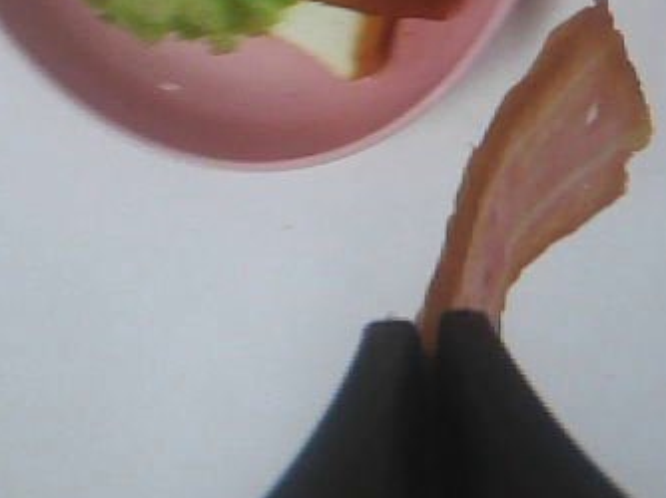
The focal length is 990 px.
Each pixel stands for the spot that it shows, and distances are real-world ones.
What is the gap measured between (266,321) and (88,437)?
3.91 inches

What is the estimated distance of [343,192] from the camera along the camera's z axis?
0.324 meters

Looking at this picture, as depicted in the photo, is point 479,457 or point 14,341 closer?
point 479,457

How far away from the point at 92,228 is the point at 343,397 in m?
0.287

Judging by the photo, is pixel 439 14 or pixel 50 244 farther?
pixel 50 244

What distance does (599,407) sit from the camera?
0.311 metres

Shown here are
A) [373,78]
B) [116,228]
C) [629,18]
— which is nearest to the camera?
[629,18]

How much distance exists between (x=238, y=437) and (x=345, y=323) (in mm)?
66

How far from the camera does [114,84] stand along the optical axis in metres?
0.323

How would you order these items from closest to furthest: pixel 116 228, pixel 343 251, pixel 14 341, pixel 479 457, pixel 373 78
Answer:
pixel 479 457 → pixel 373 78 → pixel 343 251 → pixel 116 228 → pixel 14 341

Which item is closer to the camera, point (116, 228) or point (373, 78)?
point (373, 78)

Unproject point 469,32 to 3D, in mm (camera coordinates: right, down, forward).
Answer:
(37, -58, 263)

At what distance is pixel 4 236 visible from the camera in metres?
0.391

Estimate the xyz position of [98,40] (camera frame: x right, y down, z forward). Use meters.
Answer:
(-0.076, -0.068, 0.326)

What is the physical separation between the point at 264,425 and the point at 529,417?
28.0 cm

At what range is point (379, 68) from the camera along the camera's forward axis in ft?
0.967

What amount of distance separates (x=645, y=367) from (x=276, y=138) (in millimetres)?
131

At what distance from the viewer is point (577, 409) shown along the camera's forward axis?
0.315 meters

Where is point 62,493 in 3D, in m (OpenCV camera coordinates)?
(-0.106, 0.095, 0.421)

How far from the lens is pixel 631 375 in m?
0.304

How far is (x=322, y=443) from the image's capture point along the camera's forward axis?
9.1 cm

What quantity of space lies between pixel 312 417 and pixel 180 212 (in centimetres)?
8.5

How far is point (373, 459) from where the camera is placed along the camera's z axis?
88mm
